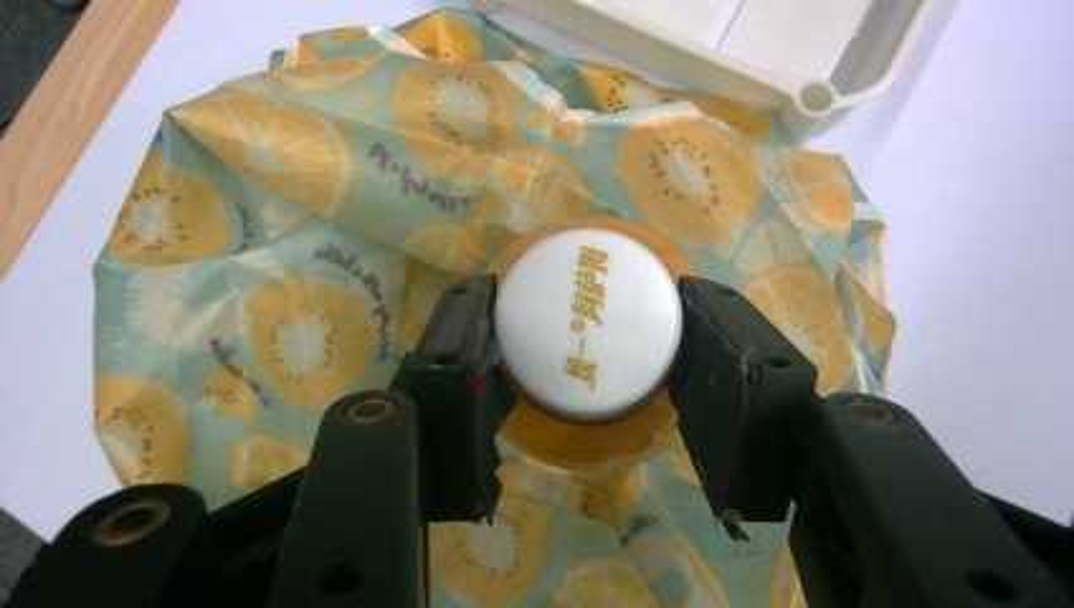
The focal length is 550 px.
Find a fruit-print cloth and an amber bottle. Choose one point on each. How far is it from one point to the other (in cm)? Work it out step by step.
Fruit-print cloth: at (292, 254), depth: about 18.5 cm
Amber bottle: at (586, 333), depth: about 9.4 cm
Gap across the image: about 9.3 cm
Depth gap = 18.5 - 9.4 = 9.1 cm
Straight-line distance = sqrt(gap across the image^2 + depth gap^2) = sqrt(9.3^2 + 9.1^2) = 13.0 cm
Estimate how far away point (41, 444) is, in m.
0.276
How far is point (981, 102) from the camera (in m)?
0.246
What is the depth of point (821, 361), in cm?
18.3
